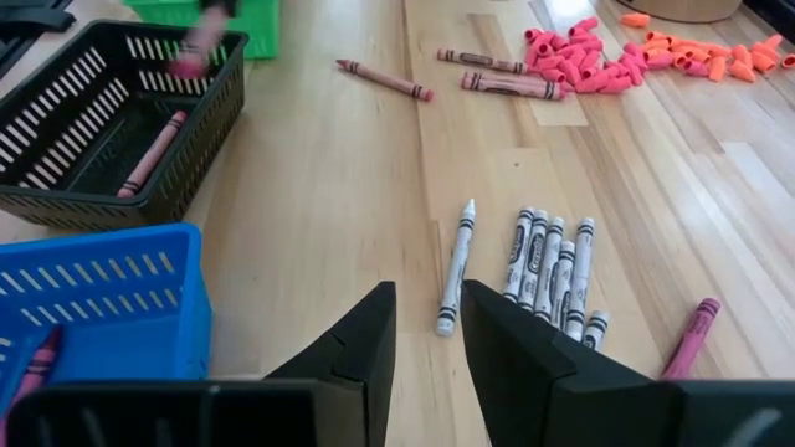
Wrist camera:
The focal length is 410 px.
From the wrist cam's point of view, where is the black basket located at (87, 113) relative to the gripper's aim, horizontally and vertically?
21.8 cm to the left and 3.2 cm up
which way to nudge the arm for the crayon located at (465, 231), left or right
Right
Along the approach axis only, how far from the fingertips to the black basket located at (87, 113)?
18.3 cm
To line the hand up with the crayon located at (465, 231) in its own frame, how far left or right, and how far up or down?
3.1 cm to the right and 3.2 cm down
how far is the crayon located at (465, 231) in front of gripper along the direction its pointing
13.0 cm
